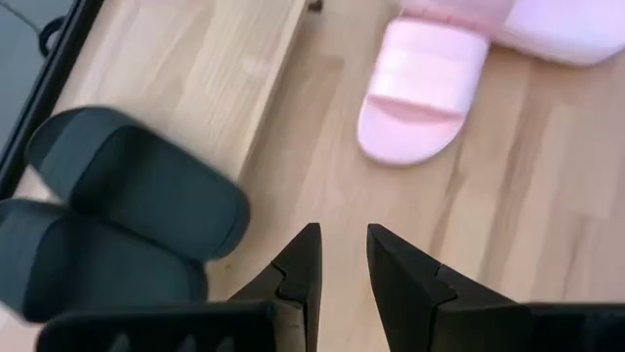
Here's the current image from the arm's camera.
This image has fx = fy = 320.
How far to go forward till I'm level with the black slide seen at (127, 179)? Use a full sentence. Looking down the gripper's axis, the fingertips are behind the black slide seen at (127, 179) by 17.0 centimeters.
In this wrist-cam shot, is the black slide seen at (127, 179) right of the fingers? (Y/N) N.
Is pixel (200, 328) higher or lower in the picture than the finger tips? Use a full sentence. In the picture, pixel (200, 328) appears lower than the finger tips.
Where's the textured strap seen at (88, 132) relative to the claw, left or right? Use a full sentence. In the photo, the textured strap seen at (88, 132) is found to the left of the gripper.
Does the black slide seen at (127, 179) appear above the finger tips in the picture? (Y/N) Y.
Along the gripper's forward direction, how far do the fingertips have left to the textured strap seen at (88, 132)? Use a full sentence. The forward distance from the fingertips along the gripper's pointing direction to the textured strap seen at (88, 132) is 16.9 centimeters.
